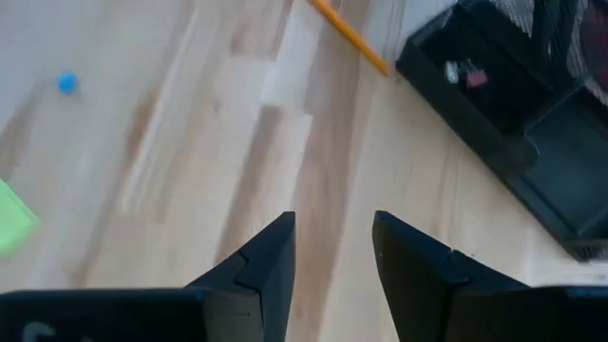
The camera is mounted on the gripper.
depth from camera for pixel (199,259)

23 centimeters

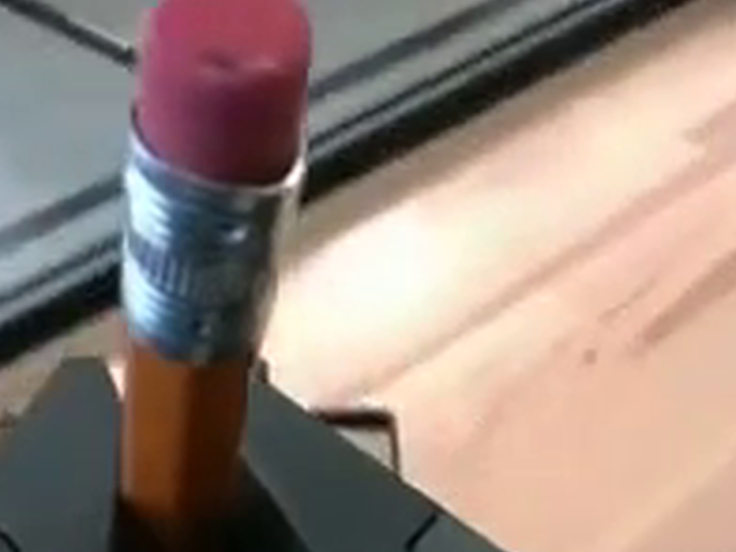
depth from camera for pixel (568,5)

59 centimeters

